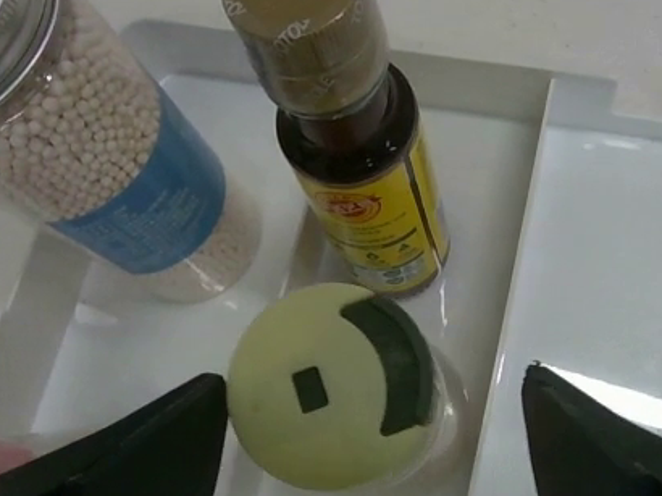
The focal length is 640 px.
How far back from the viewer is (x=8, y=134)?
6.07 inches

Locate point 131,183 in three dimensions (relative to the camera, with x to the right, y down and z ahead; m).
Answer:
(-0.056, -0.018, 0.189)

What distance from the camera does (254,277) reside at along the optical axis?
27.1 cm

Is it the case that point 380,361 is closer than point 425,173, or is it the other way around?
point 380,361

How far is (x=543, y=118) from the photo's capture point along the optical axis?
23.7 centimetres

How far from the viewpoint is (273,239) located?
275 millimetres

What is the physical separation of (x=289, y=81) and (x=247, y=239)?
0.457 feet

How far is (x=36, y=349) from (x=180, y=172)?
116 millimetres

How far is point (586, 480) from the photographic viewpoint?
0.311 ft

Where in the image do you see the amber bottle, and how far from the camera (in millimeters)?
(360,186), 163 millimeters

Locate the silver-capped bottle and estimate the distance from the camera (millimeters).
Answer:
(118,170), 183 millimeters

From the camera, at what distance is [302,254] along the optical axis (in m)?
0.268

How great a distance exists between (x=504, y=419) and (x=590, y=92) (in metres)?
0.129

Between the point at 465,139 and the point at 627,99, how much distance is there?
7.0cm

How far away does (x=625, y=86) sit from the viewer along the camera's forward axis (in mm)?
265

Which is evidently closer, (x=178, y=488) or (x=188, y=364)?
(x=178, y=488)

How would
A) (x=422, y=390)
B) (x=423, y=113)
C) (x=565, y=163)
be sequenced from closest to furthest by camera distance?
(x=422, y=390) → (x=565, y=163) → (x=423, y=113)

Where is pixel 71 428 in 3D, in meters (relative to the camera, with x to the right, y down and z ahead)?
(-0.106, 0.075, 0.266)

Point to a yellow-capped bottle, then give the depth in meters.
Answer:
[328, 388], 0.140 meters

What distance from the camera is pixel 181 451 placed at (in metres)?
0.119
